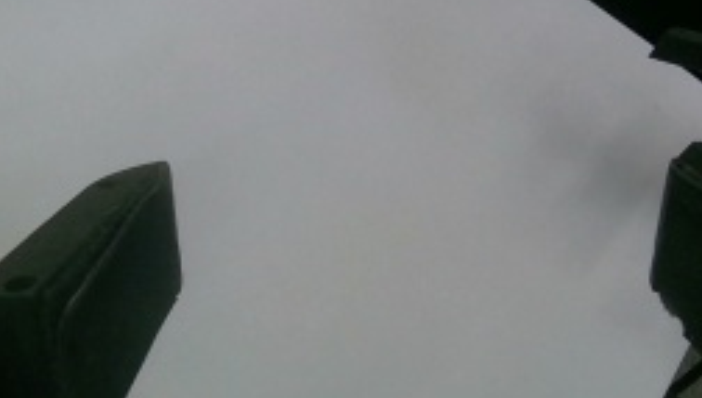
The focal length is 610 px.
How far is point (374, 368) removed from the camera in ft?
1.03

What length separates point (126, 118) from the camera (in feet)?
1.15

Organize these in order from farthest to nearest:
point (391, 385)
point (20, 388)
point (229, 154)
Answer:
1. point (229, 154)
2. point (391, 385)
3. point (20, 388)

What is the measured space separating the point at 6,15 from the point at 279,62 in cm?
17.1

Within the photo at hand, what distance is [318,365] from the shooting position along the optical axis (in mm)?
307

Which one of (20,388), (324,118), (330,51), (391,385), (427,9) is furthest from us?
(427,9)

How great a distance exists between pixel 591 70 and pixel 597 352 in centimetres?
26.3

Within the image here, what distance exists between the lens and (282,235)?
13.44 inches

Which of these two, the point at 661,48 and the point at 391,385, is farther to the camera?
the point at 661,48

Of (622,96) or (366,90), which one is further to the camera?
(622,96)

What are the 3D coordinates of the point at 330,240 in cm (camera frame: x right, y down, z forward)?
(-1.2, 2.3, 34.9)

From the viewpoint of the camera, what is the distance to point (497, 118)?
0.45m

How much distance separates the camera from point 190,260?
1.041 feet

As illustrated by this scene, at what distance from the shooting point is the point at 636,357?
369mm

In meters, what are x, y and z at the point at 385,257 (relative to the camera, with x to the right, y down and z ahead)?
(0.020, 0.033, 0.354)

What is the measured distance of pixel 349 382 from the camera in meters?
0.31

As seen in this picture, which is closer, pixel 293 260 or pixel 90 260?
pixel 90 260

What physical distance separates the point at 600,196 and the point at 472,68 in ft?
0.45

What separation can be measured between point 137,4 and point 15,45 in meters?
0.08

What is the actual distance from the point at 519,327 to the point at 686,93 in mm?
328

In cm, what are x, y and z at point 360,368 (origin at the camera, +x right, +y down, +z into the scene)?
(0.5, 8.6, 31.3)

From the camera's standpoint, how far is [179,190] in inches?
13.28

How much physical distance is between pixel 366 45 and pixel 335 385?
25.5cm
